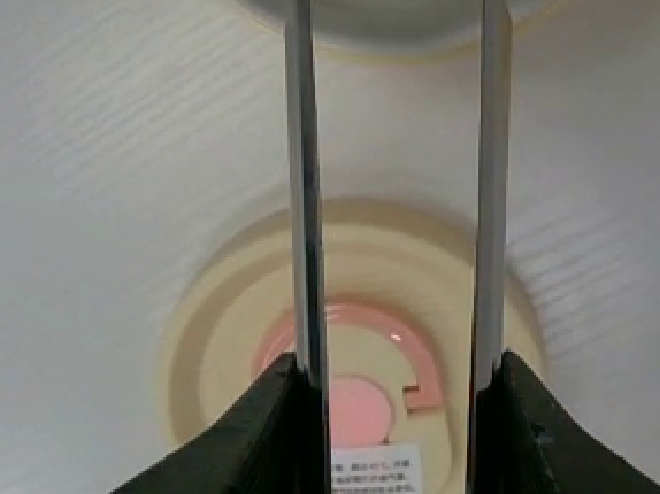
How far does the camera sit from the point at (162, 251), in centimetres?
27.2cm
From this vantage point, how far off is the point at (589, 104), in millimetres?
240mm
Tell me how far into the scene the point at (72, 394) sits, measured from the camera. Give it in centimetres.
29.2cm
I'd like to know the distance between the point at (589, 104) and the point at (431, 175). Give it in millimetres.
48mm
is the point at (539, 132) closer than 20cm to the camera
no
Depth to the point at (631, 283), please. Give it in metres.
0.255m
